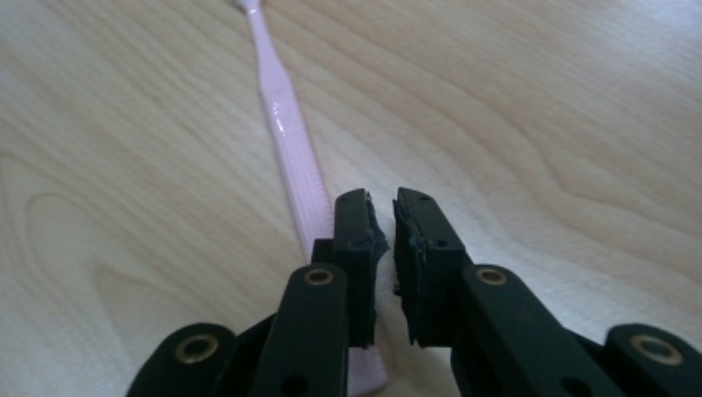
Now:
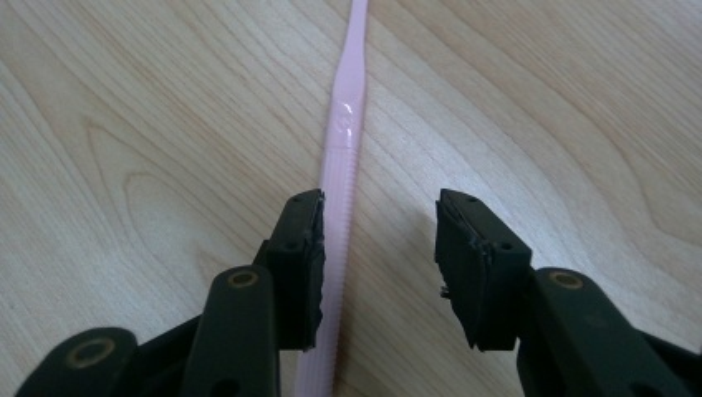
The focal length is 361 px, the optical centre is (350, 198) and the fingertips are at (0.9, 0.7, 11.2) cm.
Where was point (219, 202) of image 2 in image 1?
[124, 213]
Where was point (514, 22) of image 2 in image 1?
[404, 31]
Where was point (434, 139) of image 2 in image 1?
[340, 135]
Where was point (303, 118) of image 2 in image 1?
[213, 128]
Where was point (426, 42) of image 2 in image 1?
[327, 54]
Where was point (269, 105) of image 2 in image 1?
[180, 119]
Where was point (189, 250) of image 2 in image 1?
[87, 266]
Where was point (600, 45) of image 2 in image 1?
[482, 41]
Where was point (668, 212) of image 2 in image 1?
[571, 175]
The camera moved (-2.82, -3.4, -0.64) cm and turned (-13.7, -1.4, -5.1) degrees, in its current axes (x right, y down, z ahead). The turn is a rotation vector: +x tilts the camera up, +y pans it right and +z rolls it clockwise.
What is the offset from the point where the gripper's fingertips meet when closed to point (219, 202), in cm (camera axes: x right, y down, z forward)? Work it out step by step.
Match in image 1: (124, 213)
Lens distortion: small
Corrected for the turn = (124, 213) rotated by (13.7, 1.4, 5.1) degrees = (134, 106)
Shift in y = 106 - 202 = -96 px
Pixels from centre = 106 - 198 = -92 px
Depth = (focal length * move down - pixels from centre * move ahead) / shift = (361 * (-3.4) - (-92) * (-0.64)) / (-96) = (-1227.4 - 58.88) / (-96) = -1286.28 / (-96) = 13.4 cm
Right of the camera = (x - centre x) * depth / focal length = (219 - 350) * 13.4 / 361 = -4.9 cm
Down from the camera = (y - centre y) * depth / focal length = (202 - 198) * 13.4 / 361 = 0.1 cm
Offset = (right, down, depth) - fingertips = (-4.9, 0.1, 13.4) - (0.9, 0.7, 11.2) = (-5.8, -0.6, 2.2) cm
Between the fingers? no
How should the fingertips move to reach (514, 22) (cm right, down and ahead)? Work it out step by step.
Match in image 1: (404, 31)
Lens distortion: small
Corrected for the turn = (404, 31) rotated by (13.7, 1.4, 5.1) degrees = (444, -83)
Shift in y = -83 - 22 = -105 px
Pixels from centre = -83 - 198 = -281 px
Depth = (focal length * move down - pixels from centre * move ahead) / shift = (361 * (-3.4) - (-281) * (-0.64)) / (-105) = (-1227.4 - 179.84) / (-105) = -1407.24 / (-105) = 13.4 cm
Right of the camera = (x - centre x) * depth / focal length = (514 - 350) * 13.4 / 361 = 6.1 cm
Down from the camera = (y - centre y) * depth / focal length = (22 - 198) * 13.4 / 361 = -6.5 cm
Offset = (right, down, depth) - fingertips = (6.1, -6.5, 13.4) - (0.9, 0.7, 11.2) = (5.2, -7.2, 2.2) cm
Between the fingers? no
